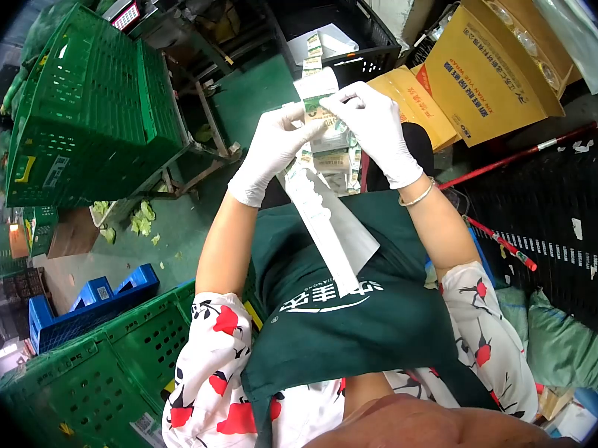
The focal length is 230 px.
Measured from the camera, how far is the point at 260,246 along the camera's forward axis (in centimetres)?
58.0

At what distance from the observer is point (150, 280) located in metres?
1.28

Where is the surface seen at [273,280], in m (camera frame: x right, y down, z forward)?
(-0.060, 0.132, 0.528)

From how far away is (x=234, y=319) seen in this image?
0.934ft

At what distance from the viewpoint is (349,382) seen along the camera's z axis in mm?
192

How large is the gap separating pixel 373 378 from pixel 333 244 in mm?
158

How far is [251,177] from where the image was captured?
0.926 feet

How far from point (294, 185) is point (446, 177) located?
1010 mm

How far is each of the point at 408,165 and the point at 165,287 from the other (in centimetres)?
158.8

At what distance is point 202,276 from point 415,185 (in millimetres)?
337

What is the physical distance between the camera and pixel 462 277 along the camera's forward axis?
0.27m

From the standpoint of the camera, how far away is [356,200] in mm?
501

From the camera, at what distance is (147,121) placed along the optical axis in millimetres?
540

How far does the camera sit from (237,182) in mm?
293

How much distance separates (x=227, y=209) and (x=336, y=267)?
165 millimetres

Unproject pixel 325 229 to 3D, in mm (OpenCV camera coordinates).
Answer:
(31, 6, 263)

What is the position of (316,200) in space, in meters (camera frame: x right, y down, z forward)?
(0.021, -0.029, 0.275)
